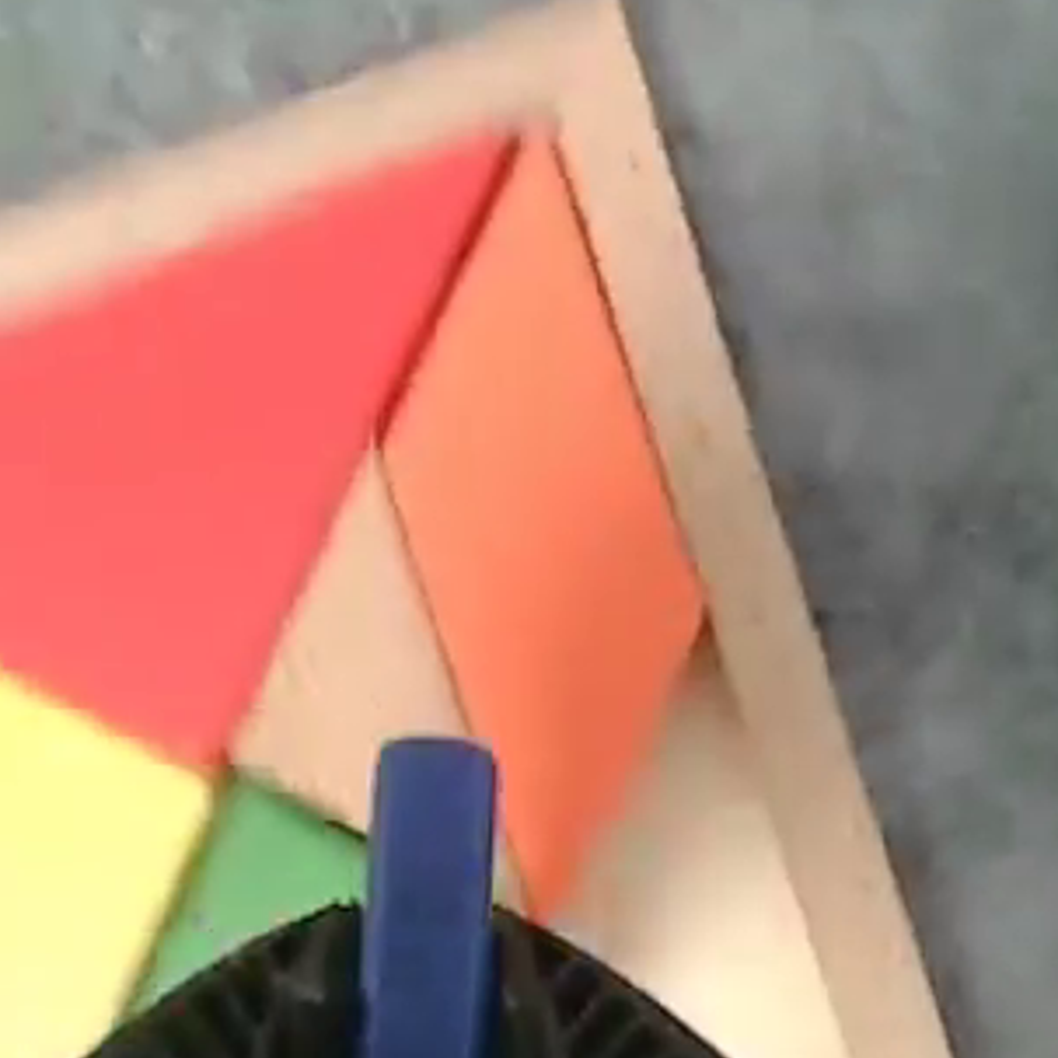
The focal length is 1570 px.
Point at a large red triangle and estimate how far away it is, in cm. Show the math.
Position in the image: (92, 497)
Edges: (78, 301), (243, 709)
Size in the image = √((243 − 78)² + (709 − 301)²) = 440 px
True size ≈ 4.4 cm
Distance from the camera = focal length × true size ÷ size in the image = 1570 × 4.4 ÷ 440 = 15.7 cm
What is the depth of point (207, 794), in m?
0.158
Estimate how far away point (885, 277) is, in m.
0.155
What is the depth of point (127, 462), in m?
0.157
